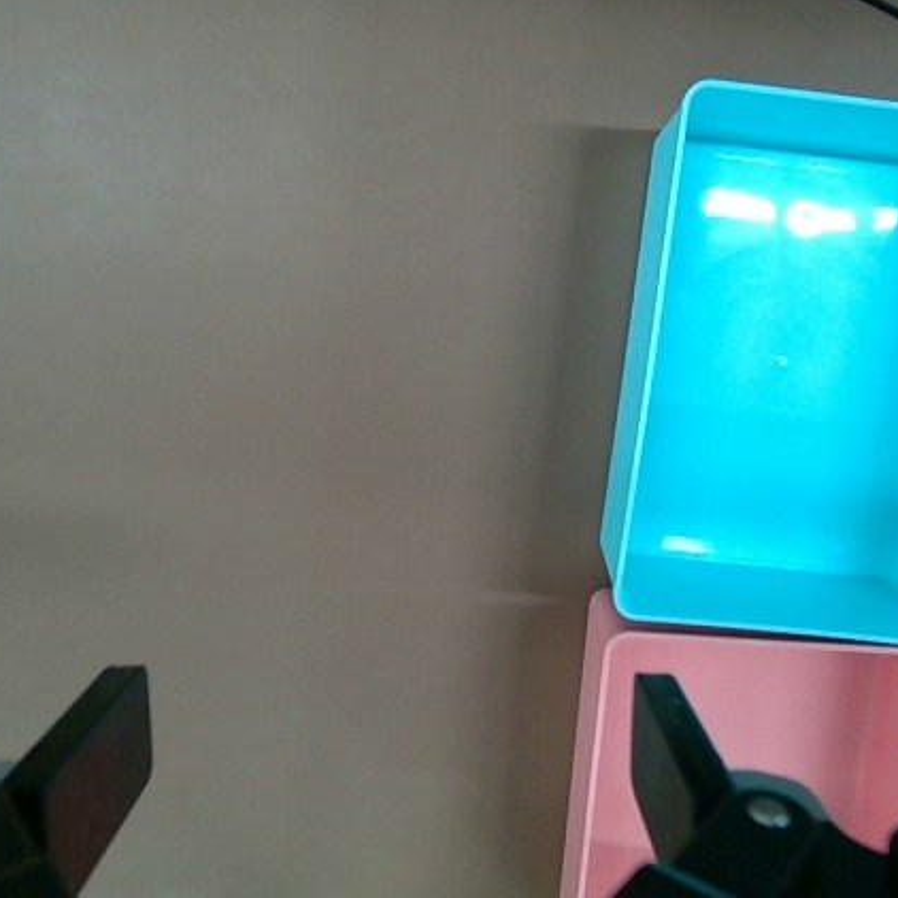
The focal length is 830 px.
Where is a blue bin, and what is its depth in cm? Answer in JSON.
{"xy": [856, 264], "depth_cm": 58.4}
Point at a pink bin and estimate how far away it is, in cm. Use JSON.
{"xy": [869, 726], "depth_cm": 62.0}
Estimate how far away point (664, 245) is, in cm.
48.4
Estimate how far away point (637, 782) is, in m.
0.143
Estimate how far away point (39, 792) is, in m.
0.113
